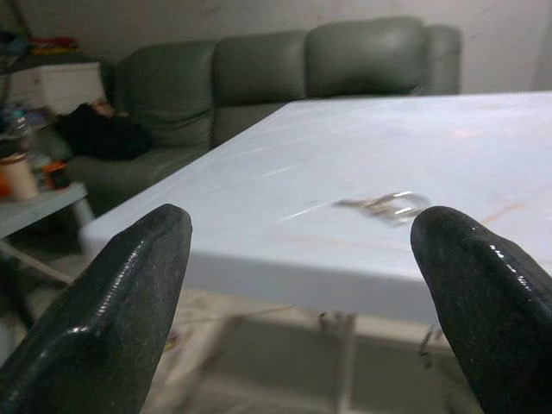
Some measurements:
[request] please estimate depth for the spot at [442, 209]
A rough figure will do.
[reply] 10 cm
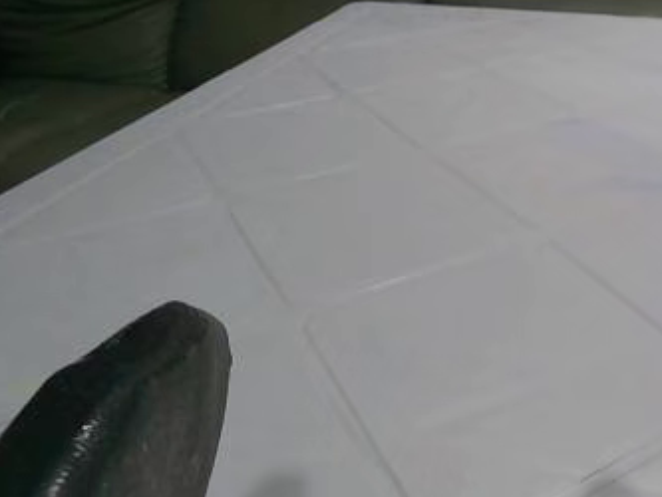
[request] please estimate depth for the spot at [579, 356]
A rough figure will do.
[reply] 24 cm
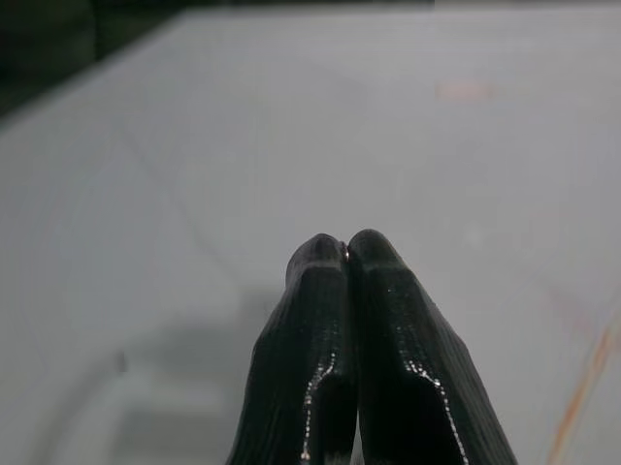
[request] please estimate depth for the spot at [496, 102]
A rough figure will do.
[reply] 30 cm
